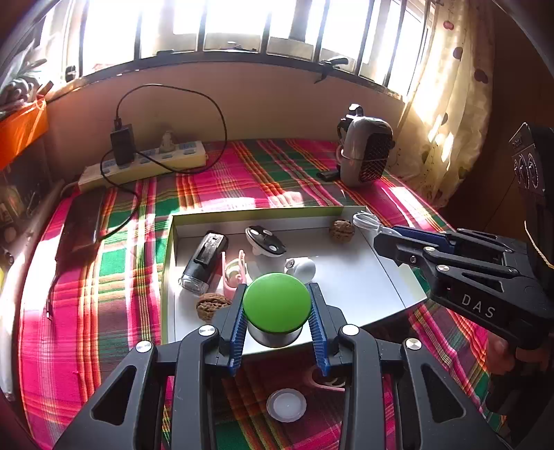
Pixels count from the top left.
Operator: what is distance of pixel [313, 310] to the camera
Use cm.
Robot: Approximately 10 cm.
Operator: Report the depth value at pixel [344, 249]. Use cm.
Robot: Approximately 26 cm.
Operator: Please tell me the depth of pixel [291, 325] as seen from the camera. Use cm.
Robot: Approximately 9 cm.
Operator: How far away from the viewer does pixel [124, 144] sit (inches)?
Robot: Approximately 11 in.
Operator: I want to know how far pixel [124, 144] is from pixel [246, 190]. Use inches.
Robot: Approximately 9 in.
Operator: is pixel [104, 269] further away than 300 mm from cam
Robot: Nope.
